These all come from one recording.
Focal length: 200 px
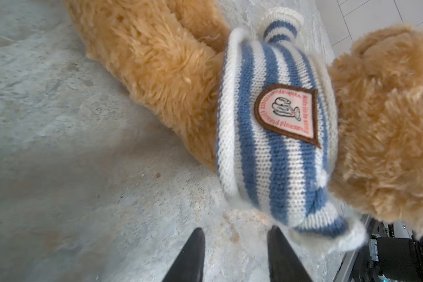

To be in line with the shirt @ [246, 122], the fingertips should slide 6 millimeters right.
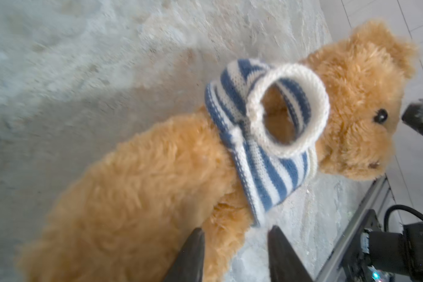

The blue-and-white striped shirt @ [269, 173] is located 38 millimeters from the end effector's fingertips.
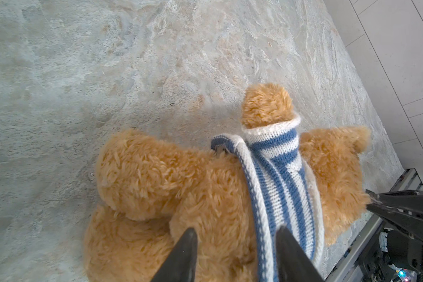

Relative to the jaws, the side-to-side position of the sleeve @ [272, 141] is 29 millimeters right.
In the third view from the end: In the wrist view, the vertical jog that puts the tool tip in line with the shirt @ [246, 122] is 45 millimeters up.
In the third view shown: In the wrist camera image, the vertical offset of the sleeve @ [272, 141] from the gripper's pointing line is 6 millimeters up.
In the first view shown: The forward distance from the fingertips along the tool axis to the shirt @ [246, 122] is 23 millimeters.
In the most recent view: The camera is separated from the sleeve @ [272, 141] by 152 millimeters.
